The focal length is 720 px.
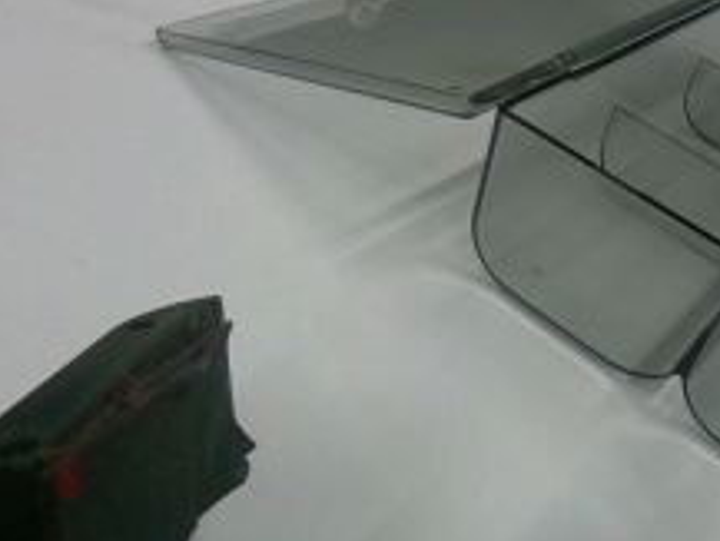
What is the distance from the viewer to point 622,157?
217 mm

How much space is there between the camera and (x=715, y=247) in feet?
0.412

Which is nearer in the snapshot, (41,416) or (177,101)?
(41,416)

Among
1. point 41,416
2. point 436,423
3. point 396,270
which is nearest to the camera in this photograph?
point 41,416

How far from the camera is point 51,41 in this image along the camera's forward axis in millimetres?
236

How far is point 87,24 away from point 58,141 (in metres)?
0.061

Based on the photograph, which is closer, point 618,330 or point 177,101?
point 618,330

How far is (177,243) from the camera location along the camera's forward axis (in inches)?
7.02

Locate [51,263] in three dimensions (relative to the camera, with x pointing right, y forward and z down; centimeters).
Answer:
(-6.6, 17.0, -0.1)

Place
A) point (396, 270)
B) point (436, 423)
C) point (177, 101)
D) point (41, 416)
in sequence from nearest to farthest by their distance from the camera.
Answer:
1. point (41, 416)
2. point (436, 423)
3. point (396, 270)
4. point (177, 101)

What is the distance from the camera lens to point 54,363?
5.92 inches

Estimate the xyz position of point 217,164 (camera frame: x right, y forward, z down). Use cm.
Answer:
(-3.6, 20.1, -2.8)

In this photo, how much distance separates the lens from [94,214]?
183 millimetres

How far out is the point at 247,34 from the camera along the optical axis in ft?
0.821

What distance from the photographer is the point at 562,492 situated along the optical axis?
137mm

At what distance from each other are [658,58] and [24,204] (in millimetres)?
171

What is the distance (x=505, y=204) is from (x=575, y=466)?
0.195 ft

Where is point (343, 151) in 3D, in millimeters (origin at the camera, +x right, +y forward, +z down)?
(-4, 213, -34)

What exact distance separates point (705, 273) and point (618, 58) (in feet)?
0.253

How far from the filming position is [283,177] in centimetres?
20.0

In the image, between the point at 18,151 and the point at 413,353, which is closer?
the point at 413,353

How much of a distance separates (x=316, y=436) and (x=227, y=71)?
0.442 feet
